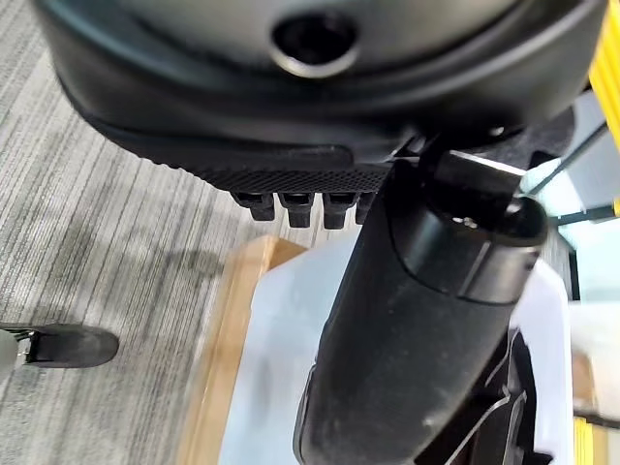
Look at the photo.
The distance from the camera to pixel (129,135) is 64 millimeters.
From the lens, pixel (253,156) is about 69 millimeters away.
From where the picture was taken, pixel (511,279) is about 74 millimeters away.
